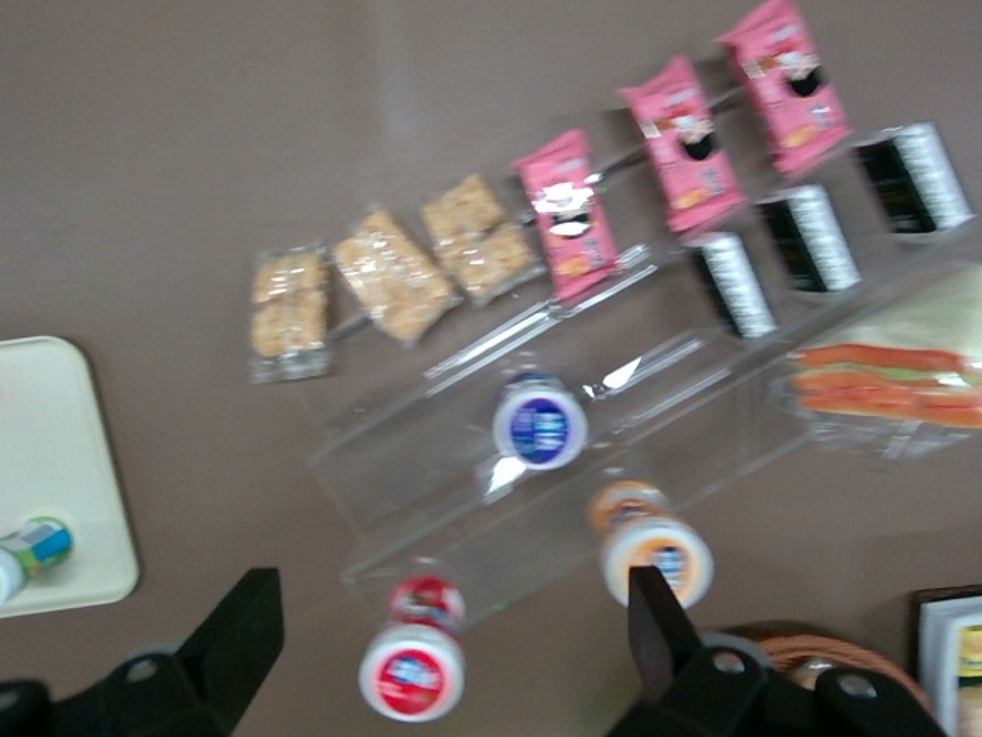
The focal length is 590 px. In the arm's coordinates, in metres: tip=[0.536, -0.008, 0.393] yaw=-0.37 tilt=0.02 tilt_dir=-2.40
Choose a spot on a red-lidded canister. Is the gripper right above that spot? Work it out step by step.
Red-lidded canister: pixel (410, 664)
Going straight down, the gripper lands at: (493, 362)
Error right in the image ~ -0.047 m
Error up in the image ~ -0.149 m
Image right, in the arm's axes = (cos(yaw), sin(yaw)) = (cos(-0.37), sin(-0.37)) = (0.932, -0.362)
Image up, in the arm's axes = (-sin(yaw), cos(yaw)) = (0.362, 0.932)
Move = error right * image right + error up * image up = -0.047 * (0.932, -0.362) + (-0.149) * (0.362, 0.932) = (-0.098, -0.122) m
Goal = tip + move = (0.536, -0.008) + (-0.098, -0.122) = (0.438, -0.130) m
Distance to move = sqrt((-0.098)**2 + (-0.122)**2) = 0.156 m
Lined up (within 0.02 m)? 0.156 >= 0.02, so no
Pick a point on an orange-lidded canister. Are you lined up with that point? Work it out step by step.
Orange-lidded canister: pixel (659, 555)
Going straight down, the gripper lands at: (493, 362)
Error right in the image ~ 0.098 m
Error up in the image ~ -0.082 m
Image right, in the arm's axes = (cos(yaw), sin(yaw)) = (cos(-0.37), sin(-0.37)) = (0.932, -0.362)
Image up, in the arm's axes = (-sin(yaw), cos(yaw)) = (0.362, 0.932)
Move = error right * image right + error up * image up = 0.098 * (0.932, -0.362) + (-0.082) * (0.362, 0.932) = (0.062, -0.112) m
Goal = tip + move = (0.536, -0.008) + (0.062, -0.112) = (0.598, -0.120) m
Distance to move = sqrt(0.062**2 + (-0.112)**2) = 0.128 m
Lined up (within 0.02 m)? 0.128 >= 0.02, so no
